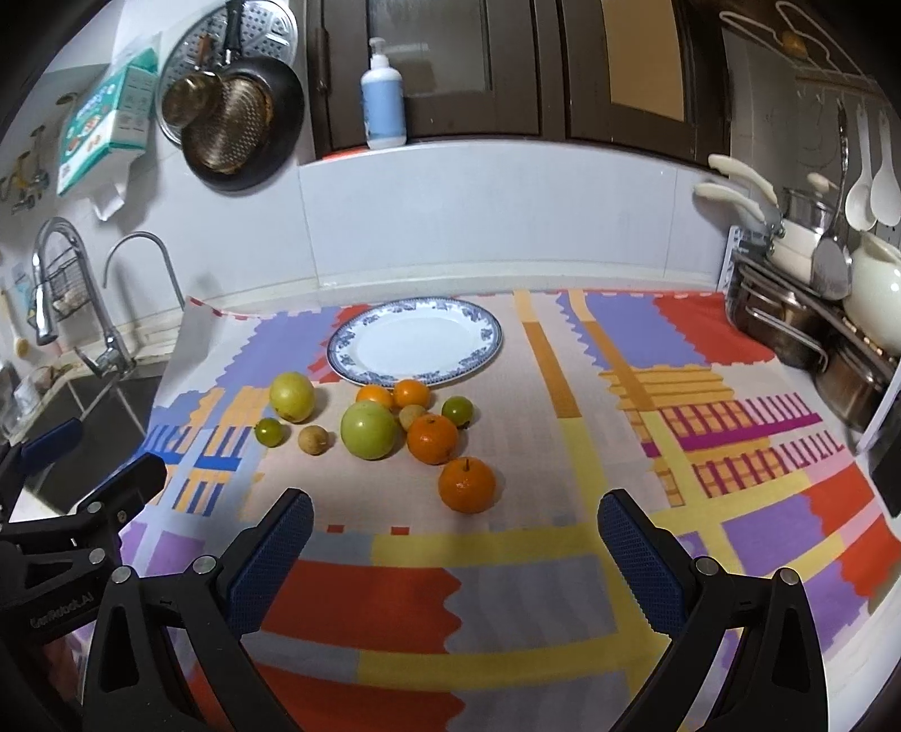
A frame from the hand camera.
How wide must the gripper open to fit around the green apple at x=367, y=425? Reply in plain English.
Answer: Approximately 4.7 cm.
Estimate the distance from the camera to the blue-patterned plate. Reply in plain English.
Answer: Approximately 43.2 cm.
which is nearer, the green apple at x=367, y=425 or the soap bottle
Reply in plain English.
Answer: The nearer one is the green apple.
